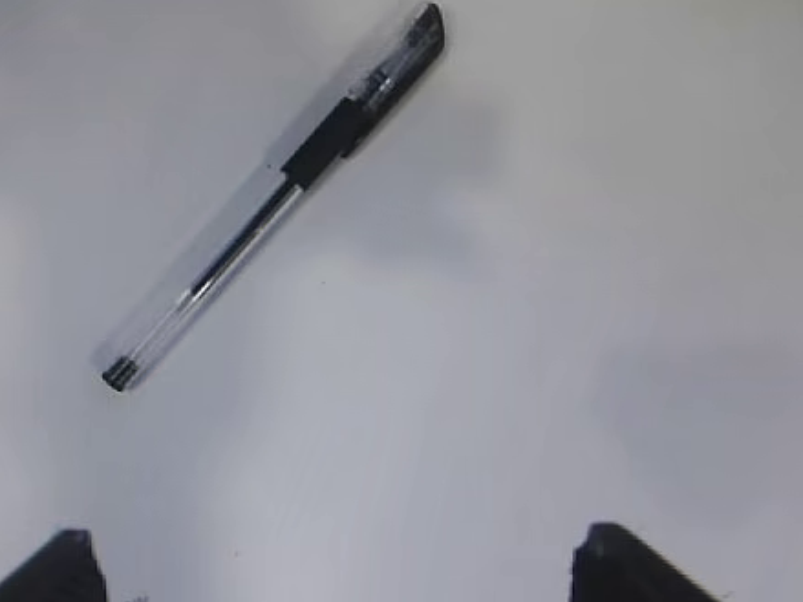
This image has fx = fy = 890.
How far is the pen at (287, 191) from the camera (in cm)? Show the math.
Actual span ≈ 14.8 cm
Opposite edges: (113, 387), (442, 18)
Apparent span = √((442 - 113)² + (387 - 18)²) = 494 px
Depth = focal length · actual span / apparent span = 890 · 14.8 / 494 = 26.7 cm
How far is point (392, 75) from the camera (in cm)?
27.1
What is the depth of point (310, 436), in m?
0.282
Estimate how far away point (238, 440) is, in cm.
28.0
